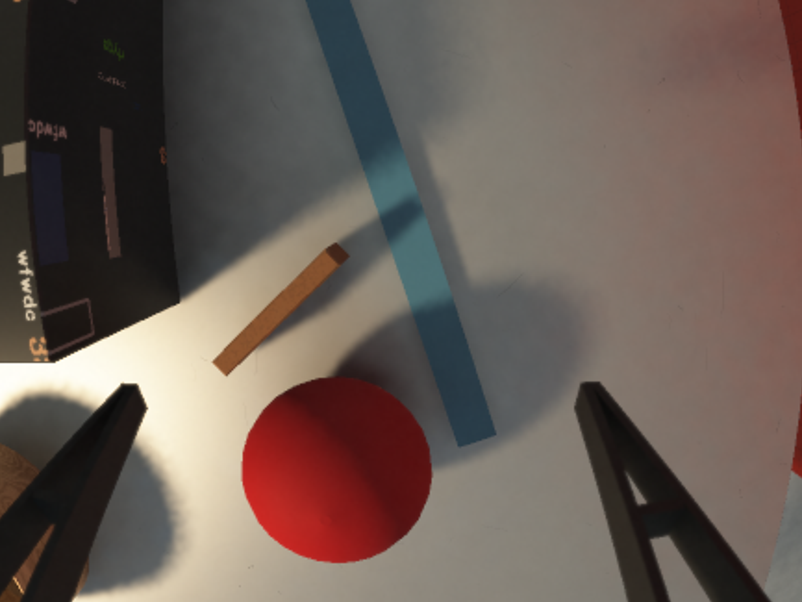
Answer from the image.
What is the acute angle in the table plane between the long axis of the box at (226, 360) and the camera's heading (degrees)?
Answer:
48°
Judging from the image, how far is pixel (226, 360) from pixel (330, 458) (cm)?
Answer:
5.4 centimetres
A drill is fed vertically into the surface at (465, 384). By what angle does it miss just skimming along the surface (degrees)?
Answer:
90°
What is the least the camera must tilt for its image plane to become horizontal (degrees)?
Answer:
10°
